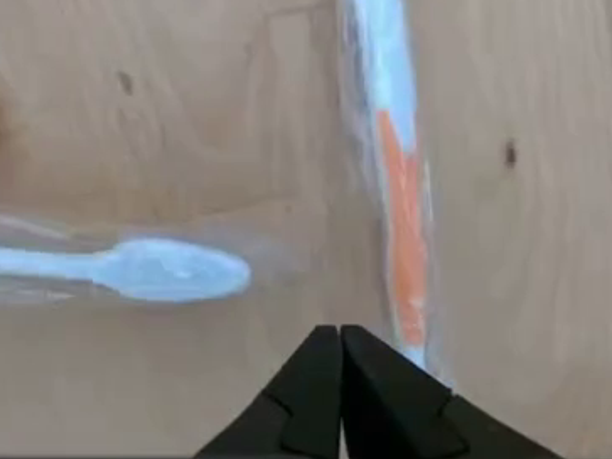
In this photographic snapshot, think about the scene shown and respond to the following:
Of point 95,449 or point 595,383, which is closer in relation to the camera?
point 95,449

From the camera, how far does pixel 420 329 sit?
0.508ft

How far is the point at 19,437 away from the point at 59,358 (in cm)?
2.3

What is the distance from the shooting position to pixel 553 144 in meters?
0.16

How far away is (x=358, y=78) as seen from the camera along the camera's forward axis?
14.3 centimetres

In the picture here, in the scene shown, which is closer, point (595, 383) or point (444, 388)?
point (444, 388)

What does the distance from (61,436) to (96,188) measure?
63 millimetres

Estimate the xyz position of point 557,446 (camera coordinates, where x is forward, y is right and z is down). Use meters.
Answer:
(0.170, 0.079, 0.068)

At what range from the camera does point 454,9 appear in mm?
148

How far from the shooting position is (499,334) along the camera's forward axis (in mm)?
161

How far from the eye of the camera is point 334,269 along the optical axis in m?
0.15

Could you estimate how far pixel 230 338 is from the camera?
0.14 meters

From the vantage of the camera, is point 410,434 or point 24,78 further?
point 24,78

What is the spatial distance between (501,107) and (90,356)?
0.13 m

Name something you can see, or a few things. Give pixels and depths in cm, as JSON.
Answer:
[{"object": "orange-handled toothbrush", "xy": [398, 184], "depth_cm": 14.9}]

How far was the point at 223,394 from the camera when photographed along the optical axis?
142 mm

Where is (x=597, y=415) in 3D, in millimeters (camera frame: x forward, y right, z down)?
(173, 92, 59)

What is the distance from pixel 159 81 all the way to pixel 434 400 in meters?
0.10
